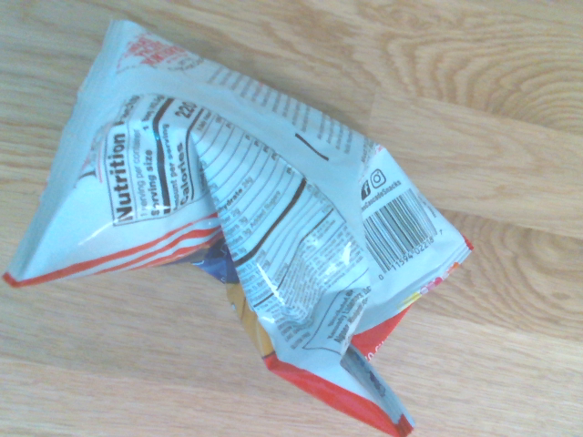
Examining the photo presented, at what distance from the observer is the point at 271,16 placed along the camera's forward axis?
10.11 inches

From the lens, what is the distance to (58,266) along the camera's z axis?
6.49 inches

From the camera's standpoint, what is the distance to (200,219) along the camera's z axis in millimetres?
190

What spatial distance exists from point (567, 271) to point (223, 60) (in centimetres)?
19.7

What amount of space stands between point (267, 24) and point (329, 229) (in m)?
0.115

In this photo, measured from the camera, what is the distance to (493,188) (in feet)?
0.893

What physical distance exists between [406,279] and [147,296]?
0.114 meters

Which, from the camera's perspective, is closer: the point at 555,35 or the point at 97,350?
the point at 97,350

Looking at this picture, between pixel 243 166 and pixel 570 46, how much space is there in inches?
7.92

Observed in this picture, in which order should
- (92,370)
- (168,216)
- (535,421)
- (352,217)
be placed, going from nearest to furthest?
(168,216) < (352,217) < (92,370) < (535,421)

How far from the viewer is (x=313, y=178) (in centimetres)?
19.2

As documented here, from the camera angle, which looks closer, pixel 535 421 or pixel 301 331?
pixel 301 331

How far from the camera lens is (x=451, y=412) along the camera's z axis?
0.873ft

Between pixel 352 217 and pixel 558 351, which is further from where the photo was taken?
pixel 558 351

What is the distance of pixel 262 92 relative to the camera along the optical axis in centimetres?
21.6

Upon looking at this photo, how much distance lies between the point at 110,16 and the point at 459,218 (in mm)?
186

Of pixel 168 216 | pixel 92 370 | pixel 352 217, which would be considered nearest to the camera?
pixel 168 216

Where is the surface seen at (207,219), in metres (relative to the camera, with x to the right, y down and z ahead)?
(-0.030, 0.002, 0.192)

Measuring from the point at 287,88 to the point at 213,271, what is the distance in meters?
0.091

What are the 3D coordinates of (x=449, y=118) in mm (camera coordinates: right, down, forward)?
(76, -46, 269)

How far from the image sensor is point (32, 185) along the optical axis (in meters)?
0.238

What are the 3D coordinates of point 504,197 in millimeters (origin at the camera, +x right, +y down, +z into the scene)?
(104, -8, 273)

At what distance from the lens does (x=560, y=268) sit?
277mm
